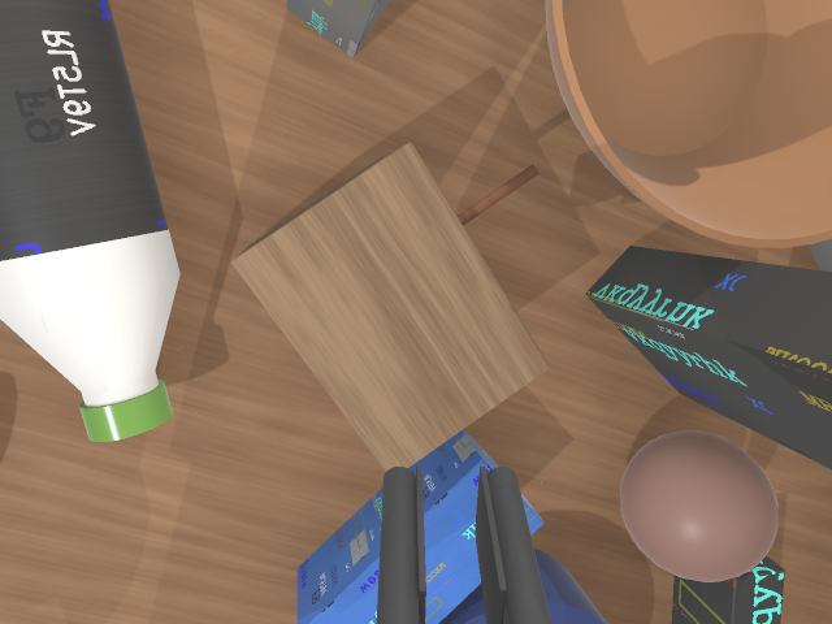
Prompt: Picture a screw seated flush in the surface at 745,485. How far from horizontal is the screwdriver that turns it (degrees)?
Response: 51

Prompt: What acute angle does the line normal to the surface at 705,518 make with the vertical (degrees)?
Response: 35

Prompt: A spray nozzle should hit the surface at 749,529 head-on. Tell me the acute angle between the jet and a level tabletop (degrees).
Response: 81

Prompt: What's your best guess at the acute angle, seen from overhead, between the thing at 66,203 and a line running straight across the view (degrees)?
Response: 80

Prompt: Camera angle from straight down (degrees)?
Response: 15

